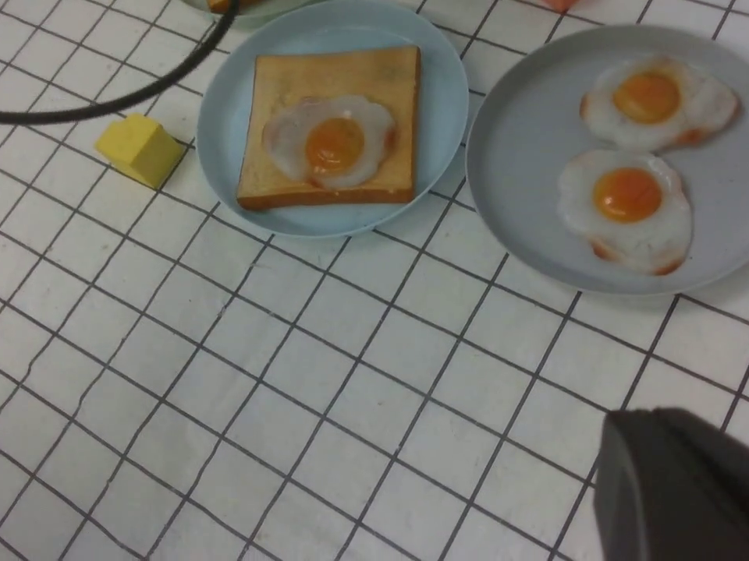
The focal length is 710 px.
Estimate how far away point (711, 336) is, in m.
0.390
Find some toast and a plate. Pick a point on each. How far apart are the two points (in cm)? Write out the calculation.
Toast: pixel (378, 75), depth: about 47.7 cm
Plate: pixel (739, 170), depth: about 42.0 cm
Gap across the image: about 22.4 cm
Depth gap = 47.7 - 42.0 = 5.7 cm
Total distance = sqrt(gap across the image^2 + depth gap^2) = sqrt(22.4^2 + 5.7^2) = 23.1 cm
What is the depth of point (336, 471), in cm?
40.4
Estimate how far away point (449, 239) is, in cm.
44.3
